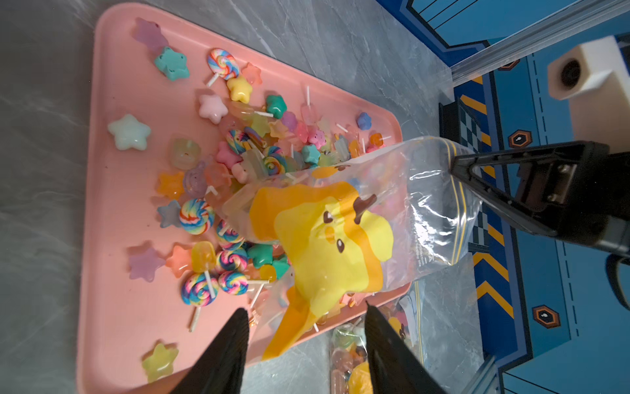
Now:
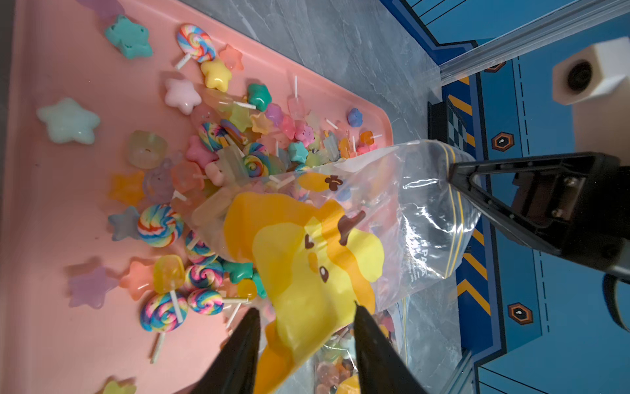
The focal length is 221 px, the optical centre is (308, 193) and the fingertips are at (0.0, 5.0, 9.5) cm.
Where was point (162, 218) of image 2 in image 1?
[198, 210]
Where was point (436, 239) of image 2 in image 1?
[441, 227]
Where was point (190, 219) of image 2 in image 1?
[220, 210]
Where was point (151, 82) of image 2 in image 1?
[188, 99]
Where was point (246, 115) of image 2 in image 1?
[265, 122]
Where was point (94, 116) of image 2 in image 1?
[147, 127]
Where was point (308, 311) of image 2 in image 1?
[324, 274]
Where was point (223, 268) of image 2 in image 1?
[247, 254]
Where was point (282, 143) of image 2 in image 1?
[297, 146]
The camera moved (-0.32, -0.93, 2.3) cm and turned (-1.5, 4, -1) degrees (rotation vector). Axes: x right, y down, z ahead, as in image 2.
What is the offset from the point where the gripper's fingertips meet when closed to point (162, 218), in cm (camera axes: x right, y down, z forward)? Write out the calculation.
In image 1: (198, 210)
Lens distortion: small
With the camera's turn undone = (198, 210) rotated by (1.5, -4, 1) degrees = (178, 203)
Disparity in x = 178 - 162 = 16 px
Pixels from centre = 178 - 308 = -130 px
Depth = (focal length * move right - pixels from centre * move ahead) / disparity = (221 * (-0.32) - (-130) * 2.3) / 16 = (-70.72 - (-299)) / 16 = 228.28 / 16 = 14.3 cm
Right of the camera = (x - centre x) * depth / focal length = (162 - 308) * 14.3 / 221 = -9.4 cm
Down from the camera = (y - centre y) * depth / focal length = (218 - 193) * 14.3 / 221 = 1.6 cm
From the fingertips = (right, down, depth) - fingertips = (-9.4, 1.6, 14.3) - (0.0, 5.0, 9.5) = (-9.4, -3.4, 4.8) cm
If I closed now, would that point be between the fingertips? no
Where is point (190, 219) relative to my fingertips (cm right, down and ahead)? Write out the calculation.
In image 1: (220, 210)
Lens distortion: small
With the camera's turn undone = (220, 210) rotated by (1.5, -4, 1) degrees = (201, 203)
Disparity in y = 203 - 219 = -16 px
Pixels from centre = 203 - 193 = 10 px
Depth = (focal length * move down - pixels from centre * move ahead) / disparity = (221 * (-0.93) - 10 * 2.3) / (-16) = (-205.53 - 23) / (-16) = -228.53 / (-16) = 14.3 cm
Right of the camera = (x - centre x) * depth / focal length = (190 - 308) * 14.3 / 221 = -7.6 cm
Down from the camera = (y - centre y) * depth / focal length = (219 - 193) * 14.3 / 221 = 1.7 cm
From the fingertips = (right, down, depth) - fingertips = (-7.6, 1.7, 14.3) - (0.0, 5.0, 9.5) = (-7.6, -3.3, 4.8) cm
If I closed now, would that point be between the fingertips? no
